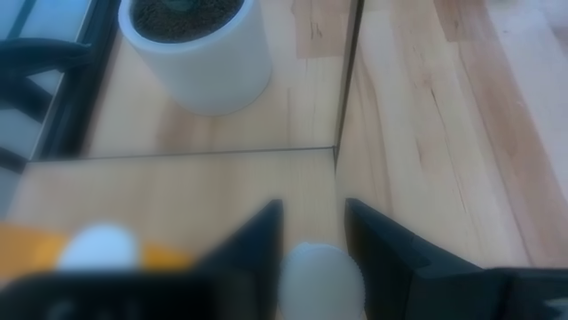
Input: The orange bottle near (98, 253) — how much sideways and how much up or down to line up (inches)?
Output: 2.8 in to the left / 0.1 in down
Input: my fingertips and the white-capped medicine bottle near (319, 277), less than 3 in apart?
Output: yes
